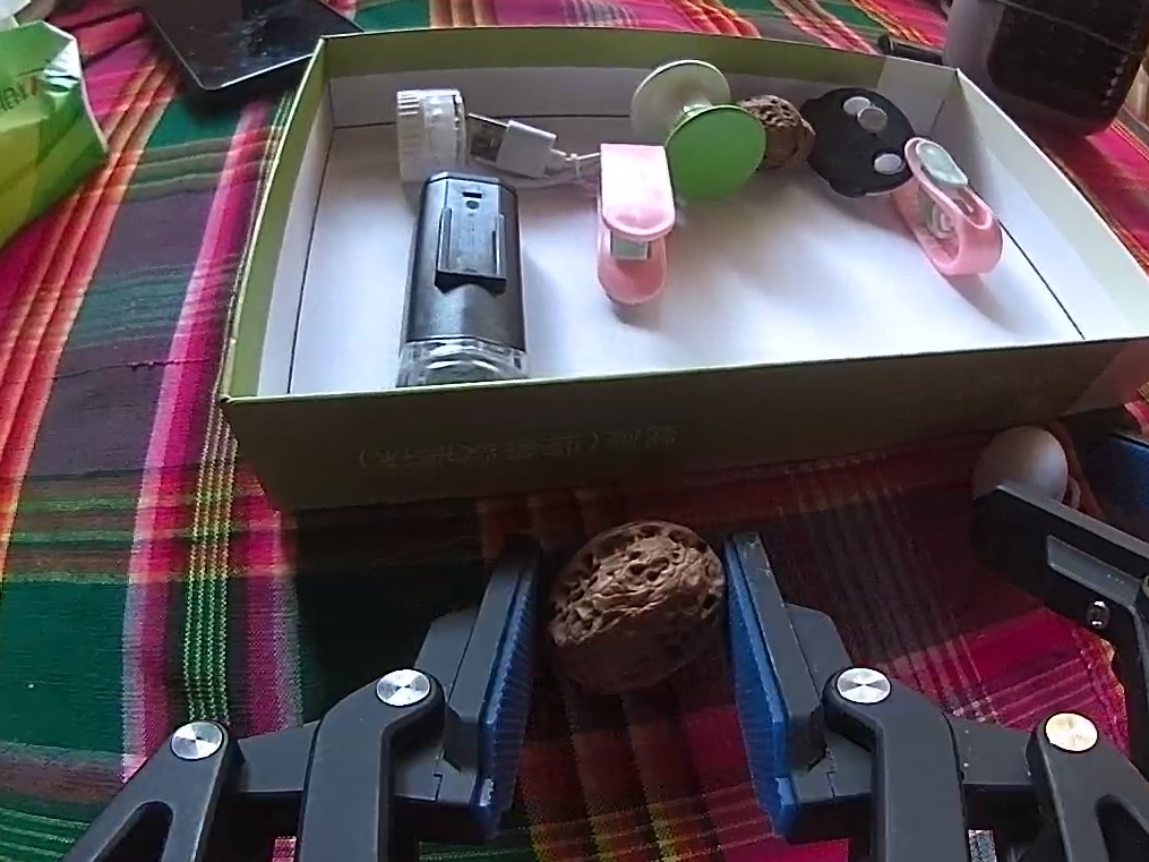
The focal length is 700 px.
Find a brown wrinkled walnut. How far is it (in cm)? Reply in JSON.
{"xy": [636, 609], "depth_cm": 9.9}
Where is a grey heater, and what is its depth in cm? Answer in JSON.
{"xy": [1061, 3], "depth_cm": 25.3}
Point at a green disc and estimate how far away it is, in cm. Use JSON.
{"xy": [716, 151], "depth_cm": 19.5}
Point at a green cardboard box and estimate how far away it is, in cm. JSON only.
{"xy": [517, 445], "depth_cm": 12.2}
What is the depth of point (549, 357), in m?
0.160
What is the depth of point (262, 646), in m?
0.109
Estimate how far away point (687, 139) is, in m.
0.189
